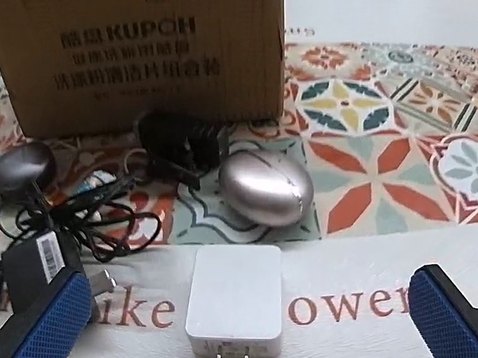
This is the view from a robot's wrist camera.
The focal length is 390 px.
[request] open gripper how much for the white charger near x=234, y=302? Give it in inches.
[reply] approx. 1.7 inches
[request] Where along the depth axis is the white charger near x=234, y=302, counting from the camera? Give it in inches.
[reply] approx. 6.6 inches
